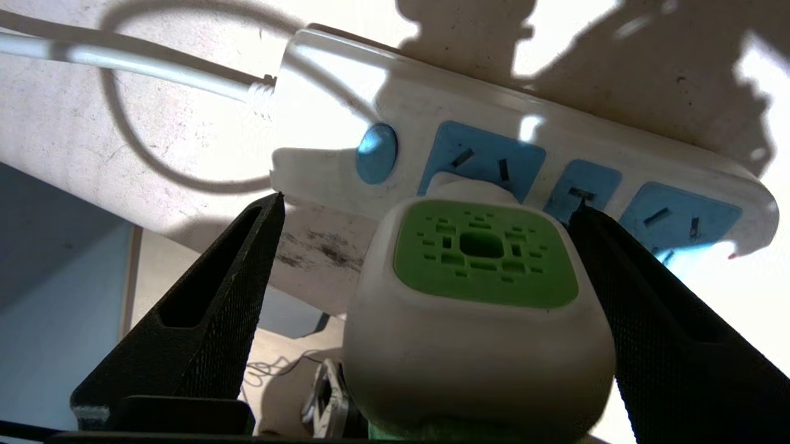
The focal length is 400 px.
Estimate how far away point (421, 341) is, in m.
0.07
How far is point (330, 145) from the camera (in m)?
0.13
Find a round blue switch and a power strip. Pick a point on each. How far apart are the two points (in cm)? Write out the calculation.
Round blue switch: pixel (376, 153), depth ≈ 13.1 cm
Power strip: pixel (556, 155), depth ≈ 12.6 cm
Gap across the image ≈ 5.7 cm
Depth gap = 13.1 − 12.6 = 0.5 cm
Distance = √(gap across the image² + depth gap²) = √(5.7² + 0.5²) = 5.7 cm
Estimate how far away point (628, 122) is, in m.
0.14
